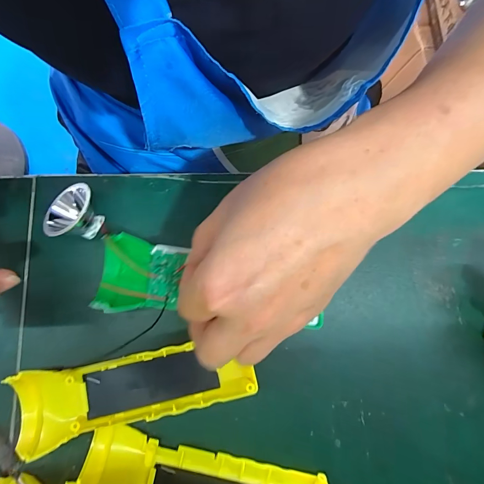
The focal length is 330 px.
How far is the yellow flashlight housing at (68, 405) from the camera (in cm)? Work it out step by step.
Edge pixels: (17, 435), (252, 366)
True size ≈ 16.6 cm
Apparent size = √((252 - 17)² + (435 - 366)²) = 245 px
Distance = focal length · true size / apparent size = 330 · 16.6 / 245 = 22.4 cm
